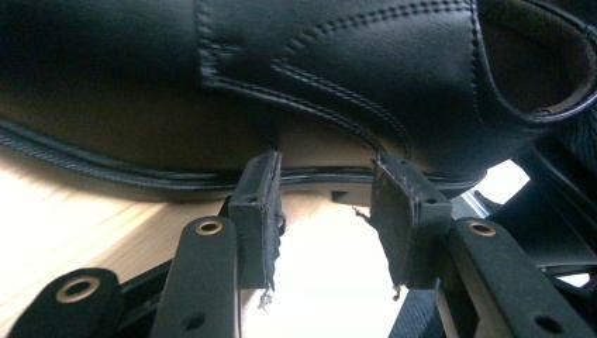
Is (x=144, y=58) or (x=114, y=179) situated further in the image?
(x=114, y=179)

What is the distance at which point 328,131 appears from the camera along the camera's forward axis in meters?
0.113

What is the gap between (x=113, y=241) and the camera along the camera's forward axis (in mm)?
108

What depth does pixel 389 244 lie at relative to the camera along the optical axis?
89mm

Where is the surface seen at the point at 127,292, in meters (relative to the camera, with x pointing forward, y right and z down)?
(0.062, -0.035, 0.025)

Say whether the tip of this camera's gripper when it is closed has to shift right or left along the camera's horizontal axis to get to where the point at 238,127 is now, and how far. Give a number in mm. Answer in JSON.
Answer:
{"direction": "left", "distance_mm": 30}

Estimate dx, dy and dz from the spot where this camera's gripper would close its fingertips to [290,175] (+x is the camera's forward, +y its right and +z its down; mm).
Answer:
(13, -13, -5)

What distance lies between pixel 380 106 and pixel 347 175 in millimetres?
31

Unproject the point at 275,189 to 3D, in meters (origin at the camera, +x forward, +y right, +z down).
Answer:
(0.089, -0.007, 0.006)

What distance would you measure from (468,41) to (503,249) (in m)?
0.070

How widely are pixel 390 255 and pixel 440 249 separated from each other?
15 millimetres

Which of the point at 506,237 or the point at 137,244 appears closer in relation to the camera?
the point at 506,237

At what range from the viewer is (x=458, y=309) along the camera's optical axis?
69 millimetres

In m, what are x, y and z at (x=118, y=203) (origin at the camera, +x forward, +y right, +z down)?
(0.114, -0.067, 0.013)

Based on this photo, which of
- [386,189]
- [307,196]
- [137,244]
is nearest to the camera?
[386,189]

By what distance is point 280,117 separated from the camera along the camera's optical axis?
0.105 metres

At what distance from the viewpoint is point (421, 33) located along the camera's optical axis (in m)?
0.096

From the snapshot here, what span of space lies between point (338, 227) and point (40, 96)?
12.6 centimetres

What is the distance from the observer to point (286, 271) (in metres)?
0.131

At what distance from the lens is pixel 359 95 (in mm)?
104

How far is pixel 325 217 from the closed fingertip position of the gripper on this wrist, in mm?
41

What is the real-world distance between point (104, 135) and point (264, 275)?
0.073 m

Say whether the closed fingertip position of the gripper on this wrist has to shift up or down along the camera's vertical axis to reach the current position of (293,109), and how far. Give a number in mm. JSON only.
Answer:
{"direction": "up", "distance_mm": 28}

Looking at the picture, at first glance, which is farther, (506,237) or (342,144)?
(342,144)

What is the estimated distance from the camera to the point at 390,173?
8.8cm

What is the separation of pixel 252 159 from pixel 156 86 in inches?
1.41

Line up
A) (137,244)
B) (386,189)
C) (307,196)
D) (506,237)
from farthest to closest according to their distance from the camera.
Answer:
(307,196), (137,244), (386,189), (506,237)
